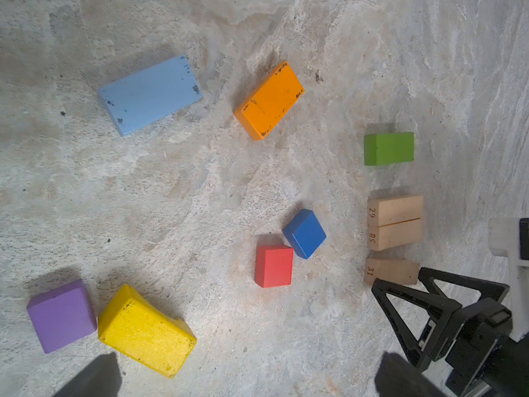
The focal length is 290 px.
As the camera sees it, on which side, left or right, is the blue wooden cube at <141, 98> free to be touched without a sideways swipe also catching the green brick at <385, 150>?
Left
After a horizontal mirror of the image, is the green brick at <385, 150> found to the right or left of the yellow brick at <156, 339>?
Left
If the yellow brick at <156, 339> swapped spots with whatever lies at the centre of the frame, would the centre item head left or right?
Left
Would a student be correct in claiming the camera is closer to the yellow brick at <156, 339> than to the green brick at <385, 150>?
Yes
